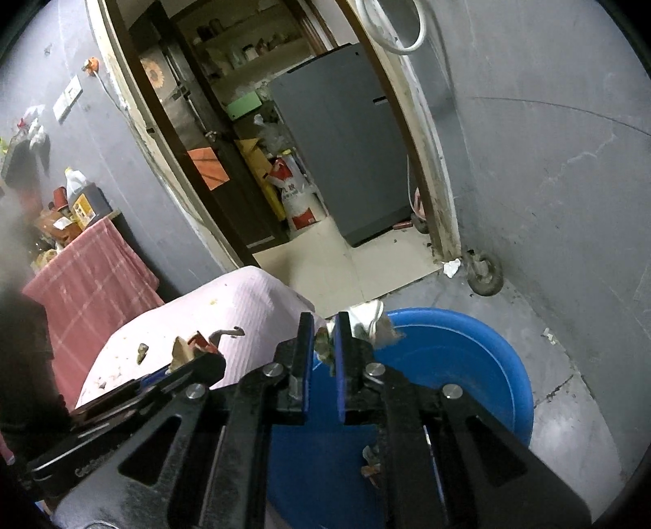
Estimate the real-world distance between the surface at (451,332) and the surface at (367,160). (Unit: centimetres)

Straight line: 88.9 centimetres.

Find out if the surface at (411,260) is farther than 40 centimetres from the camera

Yes

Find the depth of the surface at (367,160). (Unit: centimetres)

Depth: 97.8 centimetres.

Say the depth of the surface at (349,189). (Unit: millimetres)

Close to 1040 millimetres.

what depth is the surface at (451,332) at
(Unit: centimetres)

It's about 23.7 centimetres away.

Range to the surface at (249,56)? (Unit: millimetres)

About 1335 millimetres from the camera.

